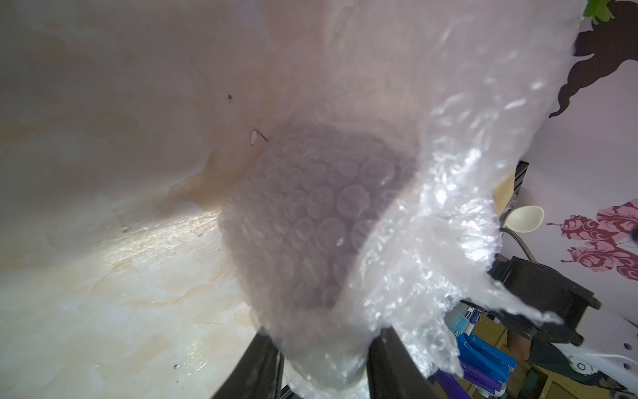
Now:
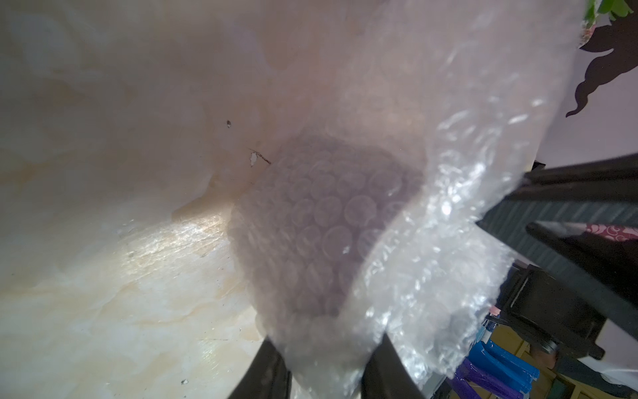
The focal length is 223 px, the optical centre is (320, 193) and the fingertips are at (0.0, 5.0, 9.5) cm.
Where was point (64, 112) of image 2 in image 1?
[58, 72]
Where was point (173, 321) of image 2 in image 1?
[167, 302]
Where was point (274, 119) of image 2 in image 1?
[276, 97]
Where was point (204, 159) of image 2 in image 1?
[203, 134]
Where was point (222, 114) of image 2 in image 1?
[223, 89]
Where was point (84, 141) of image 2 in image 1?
[78, 105]
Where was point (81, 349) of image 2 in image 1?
[69, 329]
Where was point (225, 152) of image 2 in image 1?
[225, 128]
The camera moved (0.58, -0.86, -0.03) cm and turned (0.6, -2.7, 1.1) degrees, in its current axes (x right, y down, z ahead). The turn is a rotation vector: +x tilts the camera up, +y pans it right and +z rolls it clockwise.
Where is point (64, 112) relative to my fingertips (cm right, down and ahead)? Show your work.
In image 1: (58, 72)
Lens distortion: small
With the camera's turn undone = (58, 72) rotated by (-0.6, 2.7, -1.1) degrees = (81, 86)
Parallax in y = 86 - 112 = -26 px
Pixels from centre = 86 - 193 = -107 px
Depth = (focal length × move down - pixels from centre × move ahead) / parallax = (223 × (-0.86) - (-107) × (-0.03)) / (-26) = (-191.78 - 3.21) / (-26) = -194.99 / (-26) = 7.5 cm
Right of the camera = (x - centre x) × depth / focal length = (64 - 320) × 7.5 / 223 = -8.6 cm
Down from the camera = (y - centre y) × depth / focal length = (112 - 193) × 7.5 / 223 = -2.7 cm
From the fingertips = (right, down, depth) - fingertips = (-8.6, -2.7, 7.5) - (0.0, 5.0, 9.5) = (-8.6, -7.7, -2.0) cm
Between the fingers? no
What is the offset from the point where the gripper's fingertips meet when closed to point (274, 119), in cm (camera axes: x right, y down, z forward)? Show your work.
In image 1: (276, 97)
Lens distortion: small, but non-square pixels can throw off triangulation
Depth ≈ 12.1 cm
Right of the camera ≈ -2.4 cm
Down from the camera ≈ -3.8 cm
From the fingertips = (right, down, depth) - fingertips = (-2.4, -3.8, 12.1) - (0.0, 5.0, 9.5) = (-2.4, -8.8, 2.6) cm
Between the fingers? no
